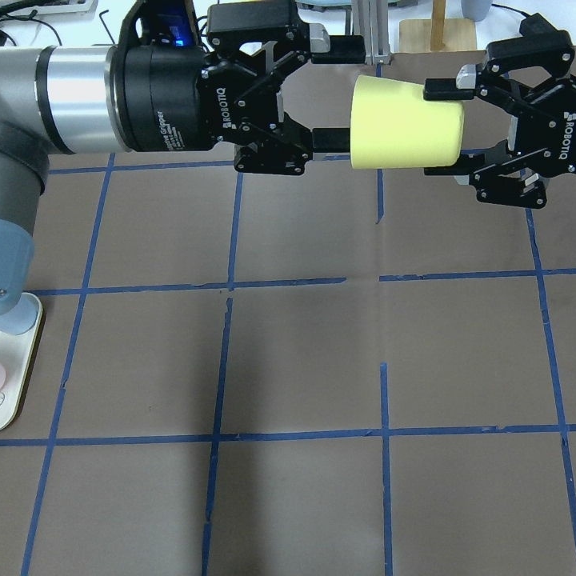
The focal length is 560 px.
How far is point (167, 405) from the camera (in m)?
0.824
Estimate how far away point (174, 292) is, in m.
0.899
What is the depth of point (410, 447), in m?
0.774
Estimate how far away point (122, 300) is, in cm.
89.8
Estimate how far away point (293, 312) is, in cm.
86.9
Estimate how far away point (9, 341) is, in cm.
87.1
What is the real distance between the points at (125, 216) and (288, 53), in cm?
68.5
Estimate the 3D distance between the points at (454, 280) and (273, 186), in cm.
35.5
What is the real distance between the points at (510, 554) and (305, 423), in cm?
32.0
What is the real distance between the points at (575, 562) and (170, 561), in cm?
52.1
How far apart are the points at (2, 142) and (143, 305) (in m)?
0.558
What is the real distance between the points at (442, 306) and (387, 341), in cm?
10.3
